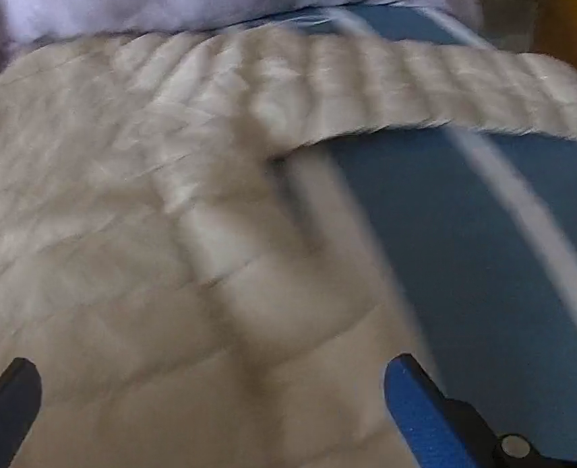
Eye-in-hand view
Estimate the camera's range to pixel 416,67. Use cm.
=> 32.4
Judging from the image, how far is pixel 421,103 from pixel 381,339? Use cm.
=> 19.1
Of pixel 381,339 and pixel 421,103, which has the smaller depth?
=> pixel 381,339
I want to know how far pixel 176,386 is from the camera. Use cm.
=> 15.5
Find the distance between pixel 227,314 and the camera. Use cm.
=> 17.9
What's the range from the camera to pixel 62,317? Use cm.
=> 17.1
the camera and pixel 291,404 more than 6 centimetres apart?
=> yep
